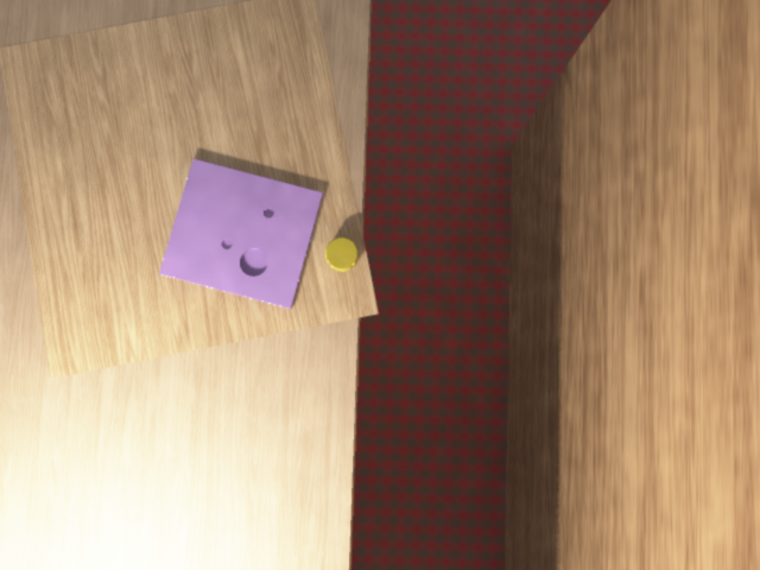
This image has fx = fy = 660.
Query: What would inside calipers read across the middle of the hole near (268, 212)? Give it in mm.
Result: 14
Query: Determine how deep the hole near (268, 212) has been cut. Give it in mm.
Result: 6
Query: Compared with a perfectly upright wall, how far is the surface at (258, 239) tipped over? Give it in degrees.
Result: 90
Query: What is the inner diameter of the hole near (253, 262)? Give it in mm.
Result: 36
